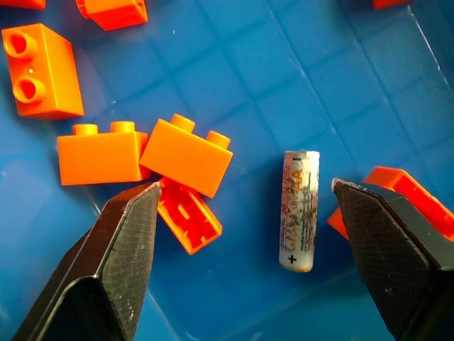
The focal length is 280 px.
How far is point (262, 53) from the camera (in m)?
0.115
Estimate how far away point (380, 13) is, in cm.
11.3
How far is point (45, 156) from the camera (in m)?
0.109
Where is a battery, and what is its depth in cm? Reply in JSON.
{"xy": [298, 210], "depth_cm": 10.8}
